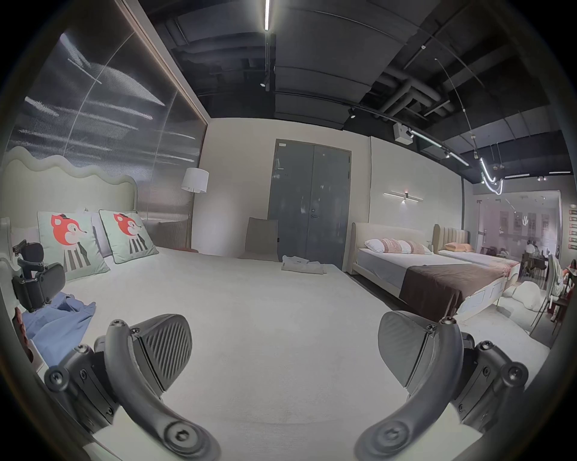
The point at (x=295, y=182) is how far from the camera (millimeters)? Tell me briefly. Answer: From the viewpoint of this photo, the point at (x=295, y=182) is 2913 millimeters away.
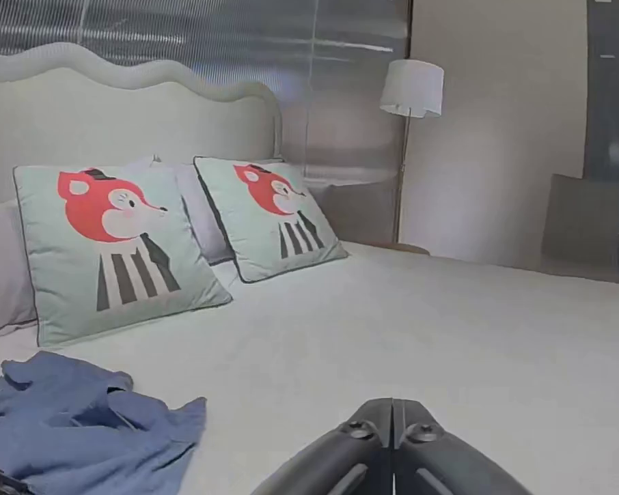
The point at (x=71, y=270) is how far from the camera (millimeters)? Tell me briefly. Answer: From the viewpoint of this photo, the point at (x=71, y=270) is 656 millimeters away.
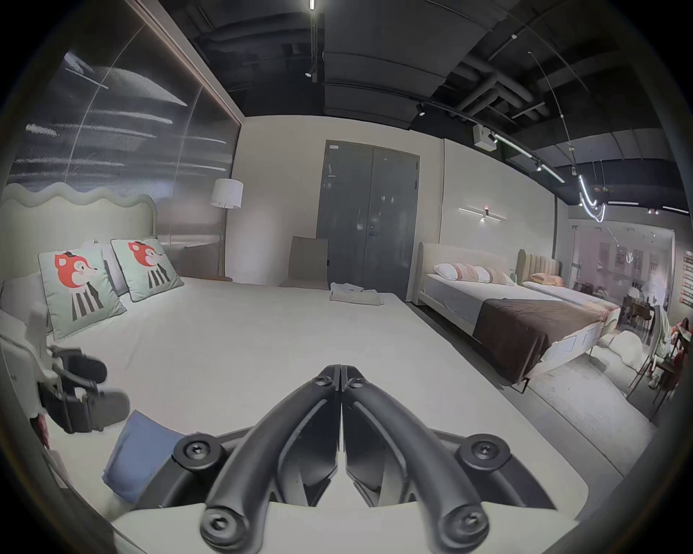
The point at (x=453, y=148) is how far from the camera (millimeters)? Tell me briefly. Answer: From the viewpoint of this photo, the point at (x=453, y=148) is 2729 millimeters away.
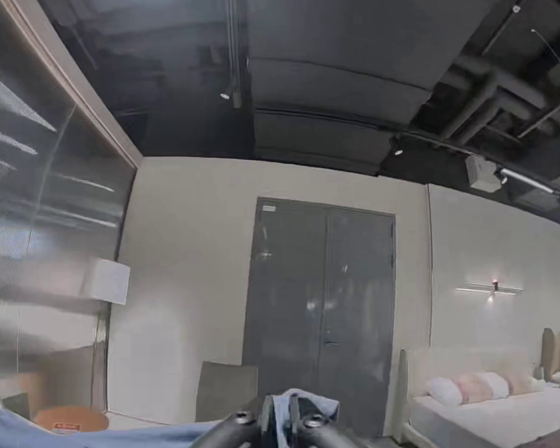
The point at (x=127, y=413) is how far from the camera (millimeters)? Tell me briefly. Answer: From the viewpoint of this photo, the point at (x=127, y=413) is 1984 millimeters away.
